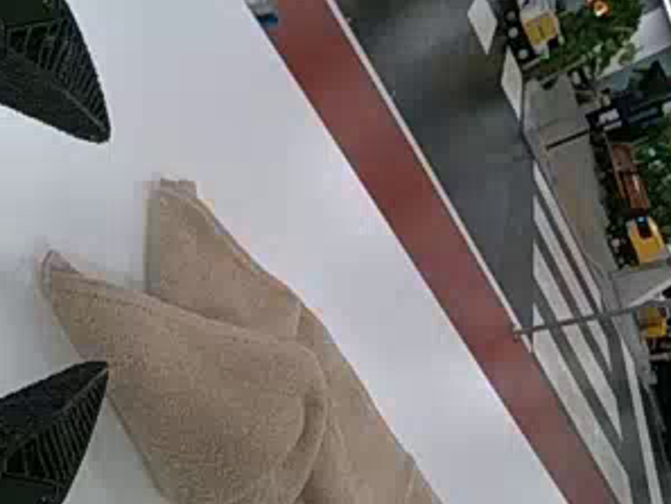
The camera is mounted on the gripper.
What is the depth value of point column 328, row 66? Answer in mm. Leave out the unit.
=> 2517
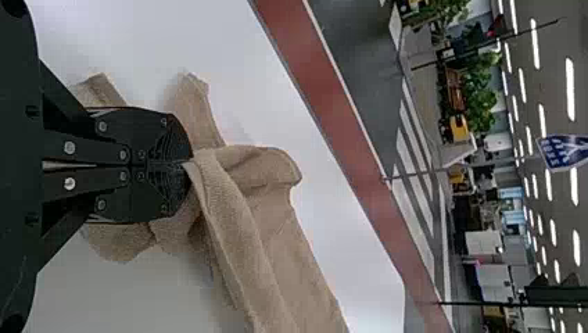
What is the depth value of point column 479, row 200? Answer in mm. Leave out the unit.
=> 8043
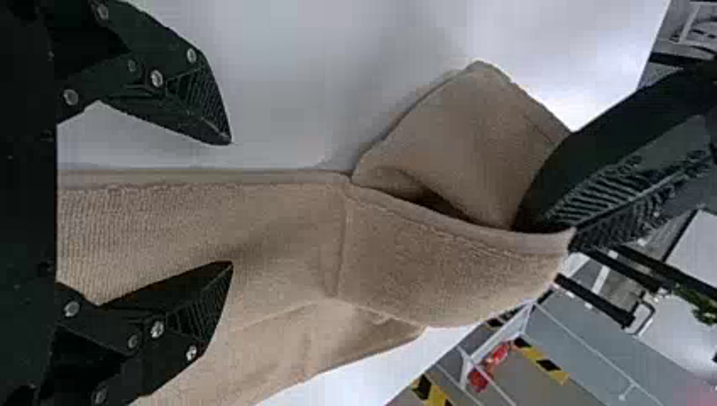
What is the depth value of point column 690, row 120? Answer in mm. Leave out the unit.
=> 138
